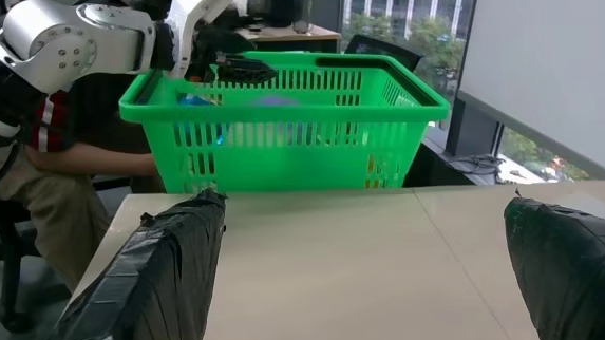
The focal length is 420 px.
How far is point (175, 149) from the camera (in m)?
0.505
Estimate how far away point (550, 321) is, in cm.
8.1
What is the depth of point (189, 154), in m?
0.517
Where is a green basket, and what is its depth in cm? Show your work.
Position in the image: (304, 151)
Endpoints: (142, 123), (443, 118)
Apparent size = sqrt((443 - 142)^2 + (123 - 118)^2) = 301 px
Actual size ≈ 36.8 cm
Distance = focal length * actual size / apparent size = 420 * 36.8 / 301 = 51.3 cm
